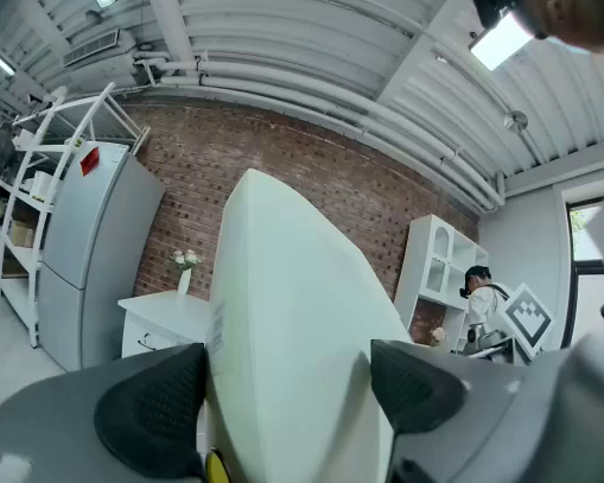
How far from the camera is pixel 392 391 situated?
60 millimetres

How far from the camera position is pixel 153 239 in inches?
47.98

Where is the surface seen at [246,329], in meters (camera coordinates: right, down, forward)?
(-0.022, 0.035, 0.064)

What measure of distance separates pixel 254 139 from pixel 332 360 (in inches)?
69.93

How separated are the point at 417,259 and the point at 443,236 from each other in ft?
1.14

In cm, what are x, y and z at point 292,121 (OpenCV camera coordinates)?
(-8.3, -116.3, 158.4)

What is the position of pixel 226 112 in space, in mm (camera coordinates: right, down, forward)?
(-724, -1286, 1493)

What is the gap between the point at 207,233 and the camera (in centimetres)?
130.3

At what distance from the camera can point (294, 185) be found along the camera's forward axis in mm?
1481

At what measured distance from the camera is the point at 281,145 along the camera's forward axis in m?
1.52

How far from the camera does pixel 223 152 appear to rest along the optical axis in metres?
1.43

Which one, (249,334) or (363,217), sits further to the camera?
(363,217)

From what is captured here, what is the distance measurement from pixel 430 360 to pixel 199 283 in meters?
1.47

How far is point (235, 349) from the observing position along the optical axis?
61 mm

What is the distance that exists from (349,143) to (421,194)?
93.3cm

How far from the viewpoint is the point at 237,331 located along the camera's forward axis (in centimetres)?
6.4

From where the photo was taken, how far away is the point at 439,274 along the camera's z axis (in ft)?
4.19

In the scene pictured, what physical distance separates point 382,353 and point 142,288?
1748mm

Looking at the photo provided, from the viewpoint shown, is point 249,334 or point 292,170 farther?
point 292,170

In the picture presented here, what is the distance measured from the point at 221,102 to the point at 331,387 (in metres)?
2.23

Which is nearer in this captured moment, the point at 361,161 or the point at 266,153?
the point at 266,153
